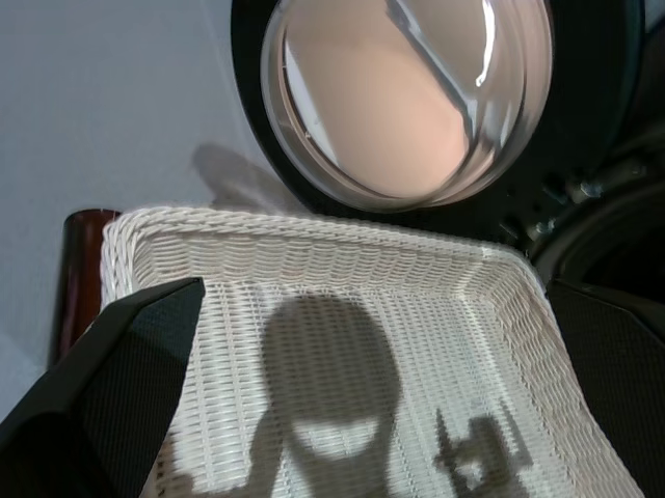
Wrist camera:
In the real scene, pixel x=581, y=98 and pixel x=35, y=352 are separated by 694 millimeters, point to point.
The distance between the camera and pixel x=581, y=98 comes out to 345 millimeters.
Pixel x=255, y=367 and pixel x=47, y=17 sit about 982 millimeters from each other.
From where the picture was taken, pixel x=255, y=367 is about 298 millimeters away.
Out of pixel x=309, y=449 and pixel x=174, y=65, the one further from the camera is pixel x=174, y=65.
Depth-wise, pixel x=206, y=43 exceeds pixel x=35, y=352 by 502 millimeters.
